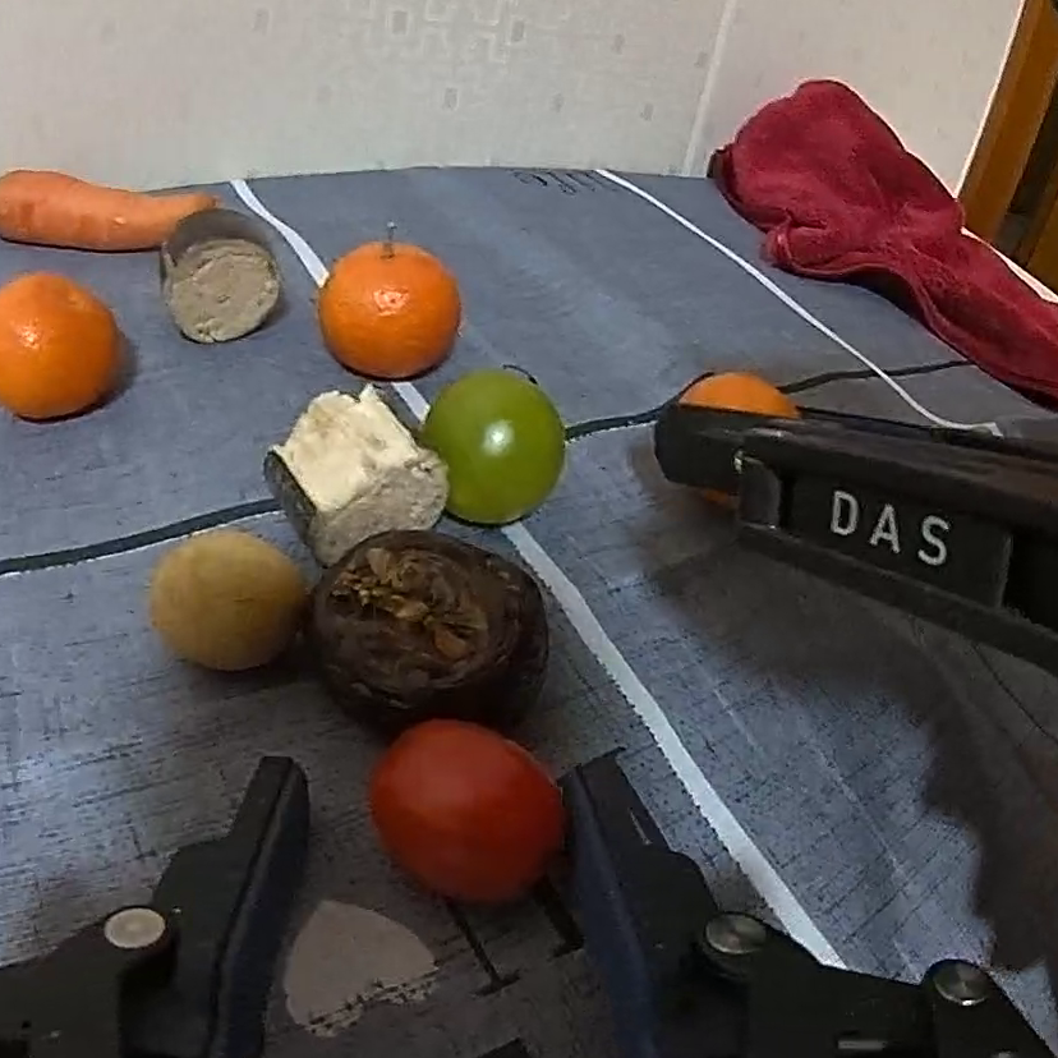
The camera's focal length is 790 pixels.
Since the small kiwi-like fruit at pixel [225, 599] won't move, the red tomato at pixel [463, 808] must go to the left in the image to meet it.
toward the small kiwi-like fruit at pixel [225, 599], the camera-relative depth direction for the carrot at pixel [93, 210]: closer
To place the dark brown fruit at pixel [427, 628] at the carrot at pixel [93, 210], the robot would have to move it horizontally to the left in the image.
